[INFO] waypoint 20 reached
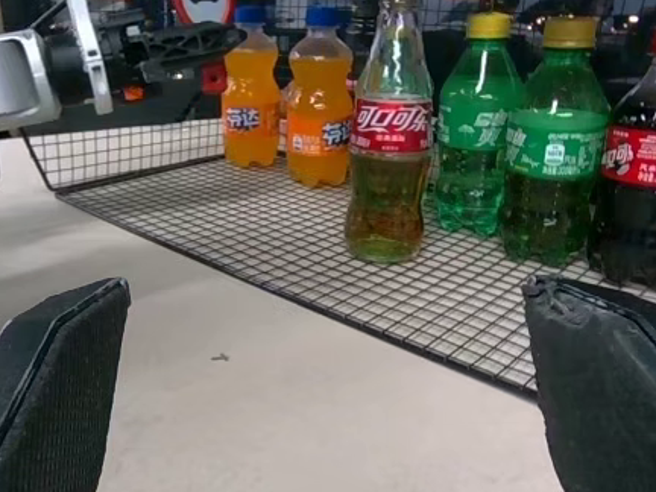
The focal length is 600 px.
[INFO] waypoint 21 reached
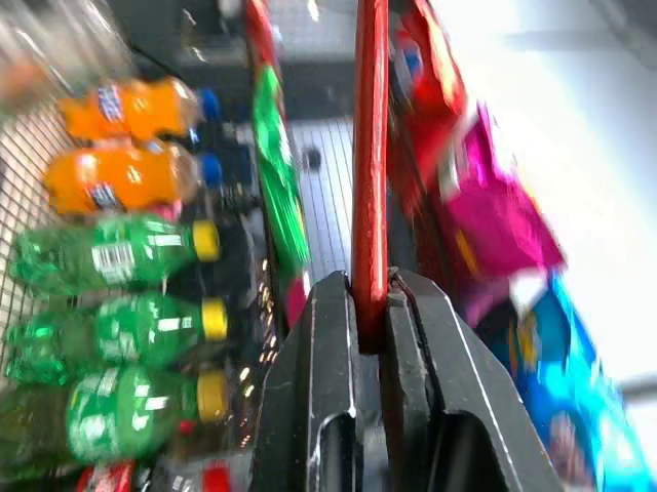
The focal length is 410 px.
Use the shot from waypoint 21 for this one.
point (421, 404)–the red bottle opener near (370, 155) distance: 0.047 m
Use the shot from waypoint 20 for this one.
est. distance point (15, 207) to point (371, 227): 0.308 m
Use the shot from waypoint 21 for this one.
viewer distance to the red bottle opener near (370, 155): 0.082 m
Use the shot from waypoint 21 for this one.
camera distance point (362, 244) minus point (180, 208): -0.320 m
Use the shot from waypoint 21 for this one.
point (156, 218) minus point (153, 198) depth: -0.050 m
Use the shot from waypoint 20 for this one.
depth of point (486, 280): 0.402 m
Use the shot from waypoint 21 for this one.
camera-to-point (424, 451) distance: 0.060 m
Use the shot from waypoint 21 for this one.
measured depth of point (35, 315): 0.333 m
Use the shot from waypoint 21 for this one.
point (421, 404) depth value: 0.061 m
